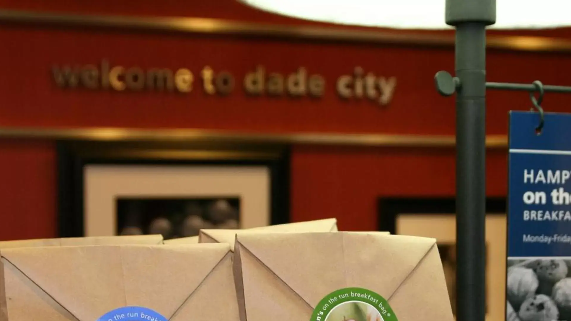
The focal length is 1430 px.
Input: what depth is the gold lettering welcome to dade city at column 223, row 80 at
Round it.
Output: 2.3 m
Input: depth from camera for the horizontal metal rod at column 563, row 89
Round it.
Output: 1.3 m
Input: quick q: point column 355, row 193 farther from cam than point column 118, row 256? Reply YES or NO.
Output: YES
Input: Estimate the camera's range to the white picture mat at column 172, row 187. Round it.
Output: 2.3 m
